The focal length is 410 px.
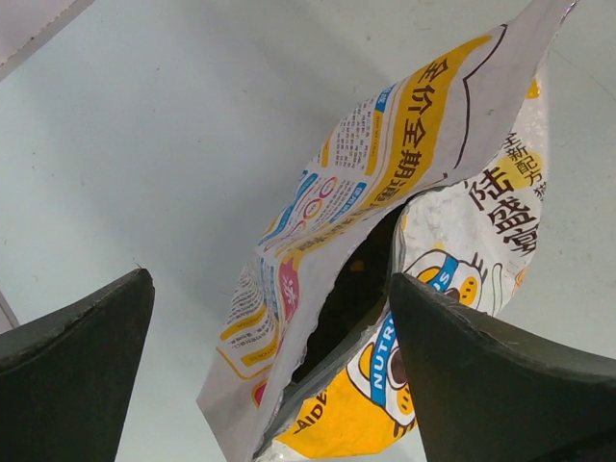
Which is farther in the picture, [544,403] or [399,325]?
[399,325]

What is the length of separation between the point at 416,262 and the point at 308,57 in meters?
0.318

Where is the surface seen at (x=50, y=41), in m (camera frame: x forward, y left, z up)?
(0.485, 0.320, 0.235)

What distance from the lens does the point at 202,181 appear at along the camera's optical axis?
0.461m

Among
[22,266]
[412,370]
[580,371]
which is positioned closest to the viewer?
[580,371]

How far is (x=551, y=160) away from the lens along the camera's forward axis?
0.434m

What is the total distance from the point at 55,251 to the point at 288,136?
0.310 m

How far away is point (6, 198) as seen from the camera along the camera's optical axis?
48.0 centimetres

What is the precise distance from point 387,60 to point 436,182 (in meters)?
0.305

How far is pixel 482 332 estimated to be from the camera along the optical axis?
0.093 m

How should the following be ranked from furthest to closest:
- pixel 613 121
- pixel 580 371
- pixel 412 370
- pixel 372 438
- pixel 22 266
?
pixel 22 266
pixel 613 121
pixel 372 438
pixel 412 370
pixel 580 371

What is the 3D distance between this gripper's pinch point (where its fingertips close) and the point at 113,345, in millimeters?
56

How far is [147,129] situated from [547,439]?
484mm

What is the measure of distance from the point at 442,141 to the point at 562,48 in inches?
13.07

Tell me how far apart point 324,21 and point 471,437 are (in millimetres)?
458

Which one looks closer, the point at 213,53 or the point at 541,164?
the point at 541,164

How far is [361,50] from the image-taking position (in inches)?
17.84

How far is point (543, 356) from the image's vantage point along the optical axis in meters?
0.078

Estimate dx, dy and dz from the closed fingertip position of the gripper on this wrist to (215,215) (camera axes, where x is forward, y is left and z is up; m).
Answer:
(0.310, 0.090, 0.036)

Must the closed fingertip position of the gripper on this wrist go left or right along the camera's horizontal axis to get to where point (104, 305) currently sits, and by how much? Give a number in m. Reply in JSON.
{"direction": "left", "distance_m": 0.039}

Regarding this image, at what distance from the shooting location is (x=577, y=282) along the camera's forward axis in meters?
0.428

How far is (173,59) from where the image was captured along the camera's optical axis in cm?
47.0

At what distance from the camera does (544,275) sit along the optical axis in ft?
1.412

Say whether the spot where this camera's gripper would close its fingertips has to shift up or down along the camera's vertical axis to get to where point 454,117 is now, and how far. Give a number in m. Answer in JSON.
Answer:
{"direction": "up", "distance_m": 0.072}

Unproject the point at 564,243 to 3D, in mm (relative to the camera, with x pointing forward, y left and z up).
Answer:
(430, -253, -12)

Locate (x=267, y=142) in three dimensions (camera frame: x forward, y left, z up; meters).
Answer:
(0.457, 0.046, 0.098)

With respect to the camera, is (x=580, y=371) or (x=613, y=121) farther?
(x=613, y=121)
